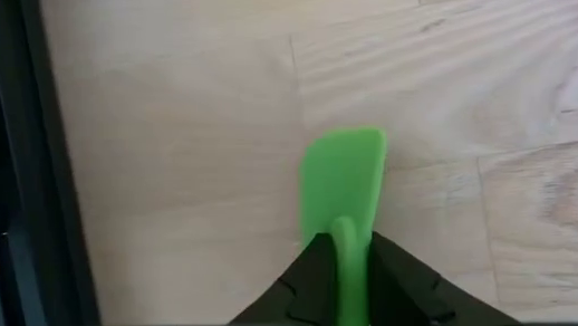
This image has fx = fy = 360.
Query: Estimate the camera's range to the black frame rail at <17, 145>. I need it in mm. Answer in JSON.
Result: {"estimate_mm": 108}
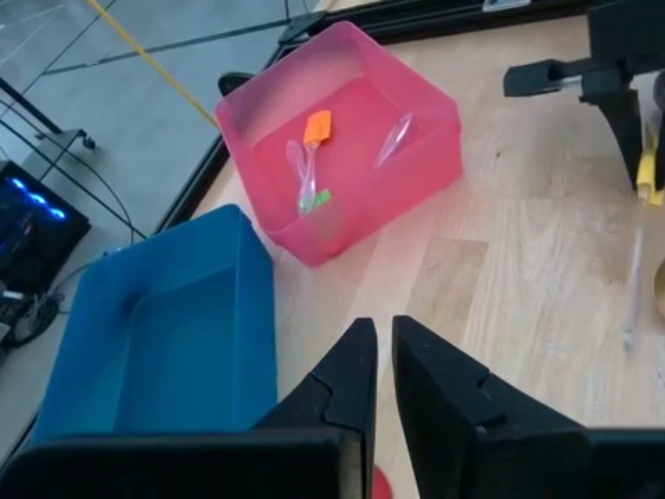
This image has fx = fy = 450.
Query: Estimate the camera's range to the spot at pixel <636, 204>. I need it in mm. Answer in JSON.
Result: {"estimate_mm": 310}
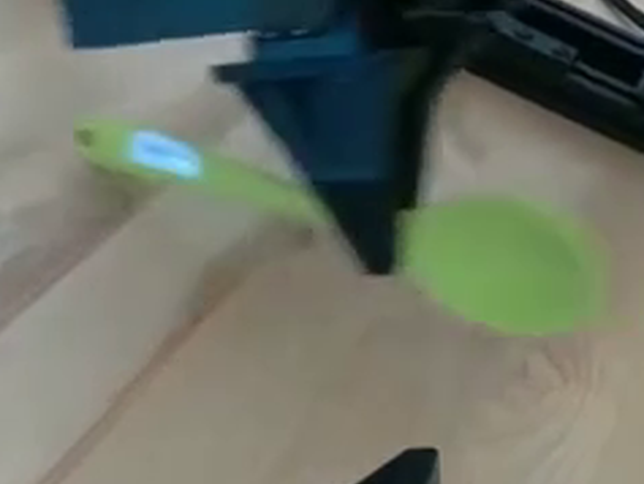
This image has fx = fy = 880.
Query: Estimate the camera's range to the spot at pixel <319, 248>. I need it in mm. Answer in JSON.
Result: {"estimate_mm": 341}
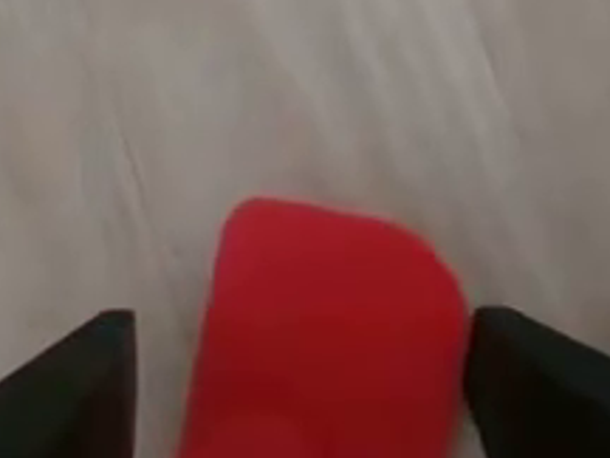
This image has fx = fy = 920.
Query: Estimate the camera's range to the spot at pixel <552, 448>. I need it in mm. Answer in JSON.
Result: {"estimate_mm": 89}
